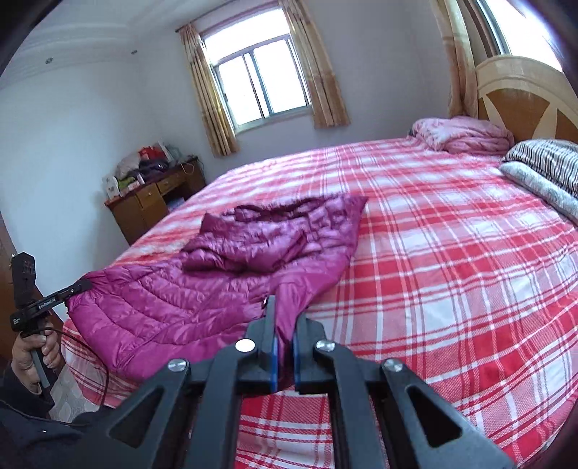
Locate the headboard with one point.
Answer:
(523, 94)

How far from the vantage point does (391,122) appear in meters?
1.76

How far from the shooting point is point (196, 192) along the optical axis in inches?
99.13

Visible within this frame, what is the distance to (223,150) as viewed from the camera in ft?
7.70

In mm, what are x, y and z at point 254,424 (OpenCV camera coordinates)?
(-30, 198, 195)

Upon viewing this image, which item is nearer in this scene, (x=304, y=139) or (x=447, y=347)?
(x=447, y=347)

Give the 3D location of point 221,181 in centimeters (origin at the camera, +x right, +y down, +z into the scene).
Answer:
(-38.3, -43.4, 136.3)

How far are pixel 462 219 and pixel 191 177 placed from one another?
8.722 ft

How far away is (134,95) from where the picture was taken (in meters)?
1.97

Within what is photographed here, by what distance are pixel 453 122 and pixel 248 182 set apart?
3.852 feet

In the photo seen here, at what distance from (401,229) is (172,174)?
241.3 cm

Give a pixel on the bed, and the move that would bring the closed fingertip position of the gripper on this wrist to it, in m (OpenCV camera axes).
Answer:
(451, 252), offset (0.289, -0.030, 0.174)

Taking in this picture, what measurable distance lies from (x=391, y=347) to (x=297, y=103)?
2.46 meters

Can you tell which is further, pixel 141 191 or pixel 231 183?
pixel 141 191

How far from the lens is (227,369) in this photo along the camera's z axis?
65 mm

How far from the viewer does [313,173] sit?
89.9cm

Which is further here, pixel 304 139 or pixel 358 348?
pixel 304 139

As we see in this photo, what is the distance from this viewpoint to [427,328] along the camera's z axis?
21.7cm

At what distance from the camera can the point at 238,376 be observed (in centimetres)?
6.6
